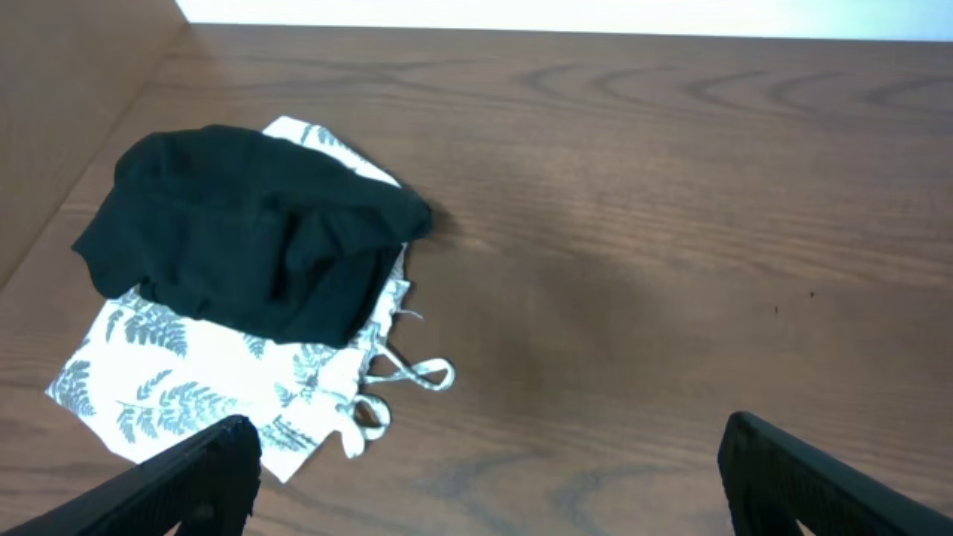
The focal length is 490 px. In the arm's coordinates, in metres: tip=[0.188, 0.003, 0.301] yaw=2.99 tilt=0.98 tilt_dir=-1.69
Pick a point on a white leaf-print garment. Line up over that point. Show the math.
White leaf-print garment: at (164, 372)
Where the gripper would land: (498, 517)
Gap right in the image: about -0.251 m
Gap up in the image: about 0.092 m
Image right, in the arm's axes = (cos(yaw), sin(yaw)) = (cos(2.99), sin(2.99)) = (-0.989, 0.151)
Image up, in the arm's axes = (-sin(yaw), cos(yaw)) = (-0.151, -0.989)
Move = gap right * image right + gap up * image up = -0.251 * (-0.989, 0.151) + 0.092 * (-0.151, -0.989) = (0.234, -0.129) m
Target = tip + move = (0.188, 0.003) + (0.234, -0.129) = (0.422, -0.126) m
Length of the move = sqrt(0.234^2 + (-0.129)^2) = 0.267 m
Lined up before the move (within 0.02 m)? 0.267 >= 0.02, so no
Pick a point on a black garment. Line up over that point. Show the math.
Black garment: at (253, 237)
Where the gripper would land: (498, 517)
Gap right in the image: about -0.167 m
Gap up in the image: about 0.167 m
Image right, in the arm's axes = (cos(yaw), sin(yaw)) = (cos(2.99), sin(2.99)) = (-0.989, 0.151)
Image up, in the arm's axes = (-sin(yaw), cos(yaw)) = (-0.151, -0.989)
Move = gap right * image right + gap up * image up = -0.167 * (-0.989, 0.151) + 0.167 * (-0.151, -0.989) = (0.140, -0.190) m
Target = tip + move = (0.188, 0.003) + (0.140, -0.190) = (0.328, -0.187) m
Length of the move = sqrt(0.140^2 + (-0.190)^2) = 0.236 m
Lined up before the move (within 0.02 m)? 0.236 >= 0.02, so no
